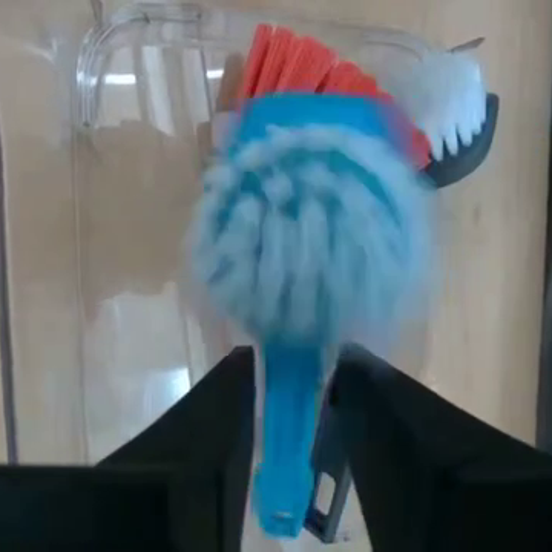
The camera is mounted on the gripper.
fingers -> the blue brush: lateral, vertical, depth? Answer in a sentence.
To bring the fingertips to the blue brush, the gripper must move 0.002 metres right, 0.031 metres up and 0.004 metres back.
